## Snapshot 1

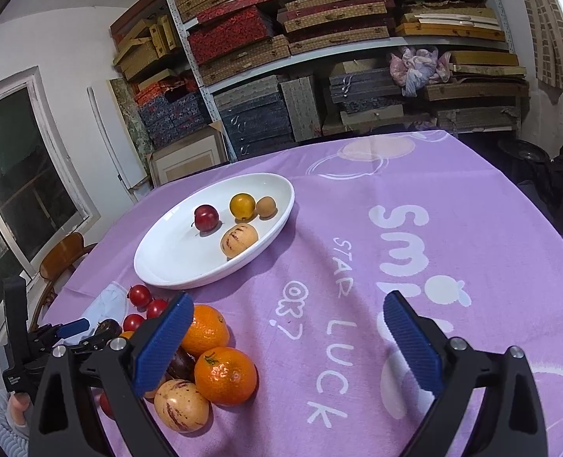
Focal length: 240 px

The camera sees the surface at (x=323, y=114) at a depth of 128 cm.
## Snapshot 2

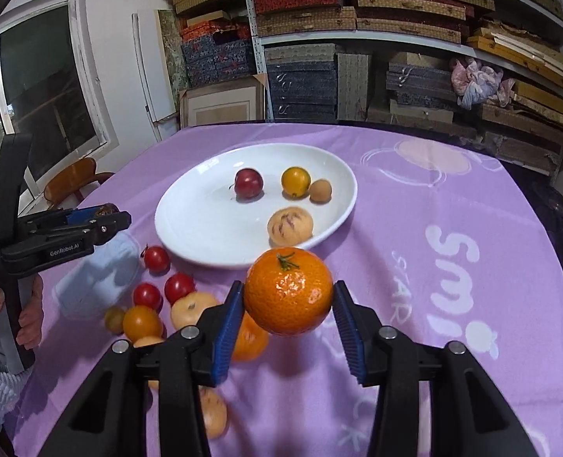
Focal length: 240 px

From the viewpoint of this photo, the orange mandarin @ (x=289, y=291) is 10 cm away.
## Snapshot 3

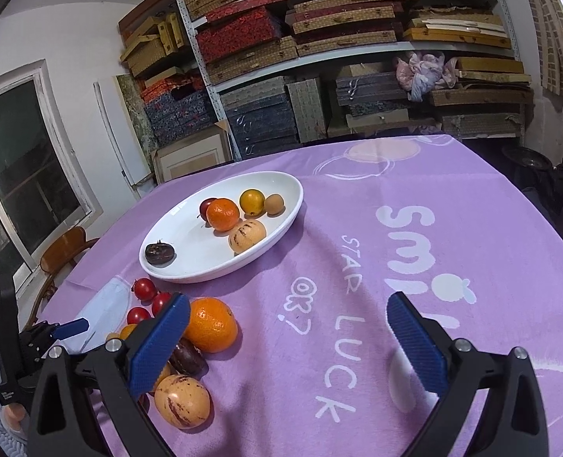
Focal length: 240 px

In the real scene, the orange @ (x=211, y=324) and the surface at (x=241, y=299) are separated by 7 cm, point to point.
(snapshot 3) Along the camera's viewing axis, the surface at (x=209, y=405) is 14 cm out.
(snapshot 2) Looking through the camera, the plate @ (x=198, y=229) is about 29 cm away.
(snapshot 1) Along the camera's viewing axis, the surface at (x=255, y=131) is 134 cm out.
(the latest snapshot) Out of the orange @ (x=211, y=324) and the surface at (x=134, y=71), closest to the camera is the orange @ (x=211, y=324).
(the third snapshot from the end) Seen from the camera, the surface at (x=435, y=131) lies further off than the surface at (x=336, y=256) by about 22 cm.
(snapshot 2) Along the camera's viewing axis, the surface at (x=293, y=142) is 45 cm out.
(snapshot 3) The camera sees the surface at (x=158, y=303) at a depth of 22 cm.
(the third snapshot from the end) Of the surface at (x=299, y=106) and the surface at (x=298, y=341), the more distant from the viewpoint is the surface at (x=299, y=106).
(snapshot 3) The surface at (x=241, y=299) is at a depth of 23 cm.
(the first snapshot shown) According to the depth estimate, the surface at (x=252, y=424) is 13 cm from the camera.
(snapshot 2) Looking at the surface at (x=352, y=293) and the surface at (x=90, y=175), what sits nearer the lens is the surface at (x=352, y=293).
